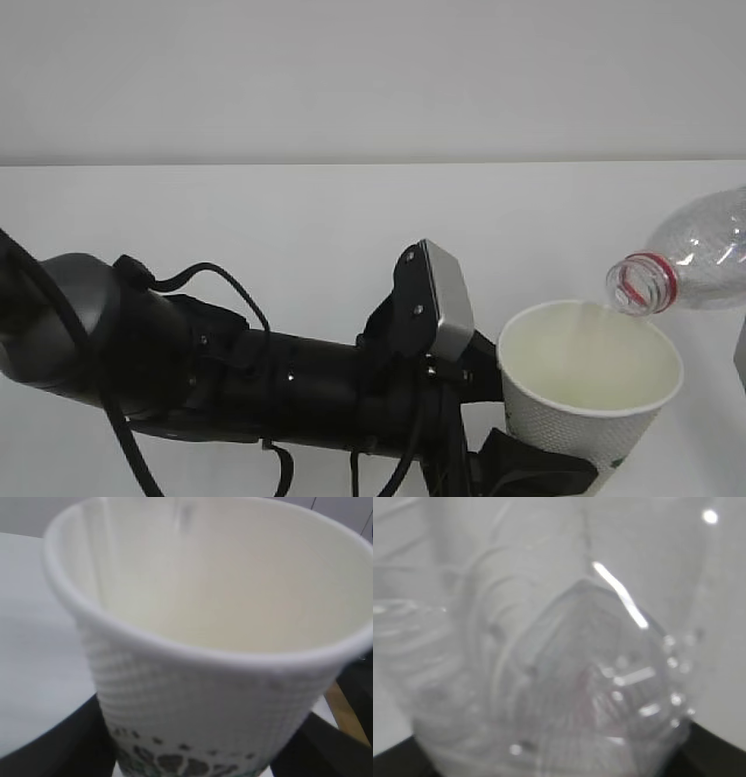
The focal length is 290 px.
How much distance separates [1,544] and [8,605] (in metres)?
0.137

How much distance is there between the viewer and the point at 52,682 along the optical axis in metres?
0.231

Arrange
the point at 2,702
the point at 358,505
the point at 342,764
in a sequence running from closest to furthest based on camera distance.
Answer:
the point at 342,764, the point at 2,702, the point at 358,505

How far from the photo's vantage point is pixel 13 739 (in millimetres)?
190

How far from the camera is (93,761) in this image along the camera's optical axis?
0.253 feet

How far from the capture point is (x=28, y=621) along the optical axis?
277 mm

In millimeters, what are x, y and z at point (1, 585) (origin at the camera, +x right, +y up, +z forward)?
(-201, 47, 310)

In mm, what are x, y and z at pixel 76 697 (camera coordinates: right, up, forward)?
(-88, -53, 225)

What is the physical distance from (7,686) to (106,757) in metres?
0.175

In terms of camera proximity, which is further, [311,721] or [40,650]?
[40,650]

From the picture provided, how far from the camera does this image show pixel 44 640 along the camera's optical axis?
0.263 metres

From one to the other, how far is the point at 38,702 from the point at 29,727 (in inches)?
0.84

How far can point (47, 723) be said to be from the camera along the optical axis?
204 mm

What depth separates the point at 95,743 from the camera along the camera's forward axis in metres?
0.078

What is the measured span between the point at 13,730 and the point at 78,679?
0.058m

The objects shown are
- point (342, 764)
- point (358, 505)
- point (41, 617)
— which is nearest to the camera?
point (342, 764)

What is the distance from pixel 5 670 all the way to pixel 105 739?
18.9cm

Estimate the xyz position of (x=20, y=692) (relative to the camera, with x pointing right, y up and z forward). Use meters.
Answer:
(-0.127, -0.048, 0.218)

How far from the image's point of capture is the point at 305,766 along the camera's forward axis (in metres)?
0.073

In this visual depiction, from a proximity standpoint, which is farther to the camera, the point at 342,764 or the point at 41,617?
the point at 41,617

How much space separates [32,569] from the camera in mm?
344

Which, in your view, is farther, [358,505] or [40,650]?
[358,505]

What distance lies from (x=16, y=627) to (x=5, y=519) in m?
0.256
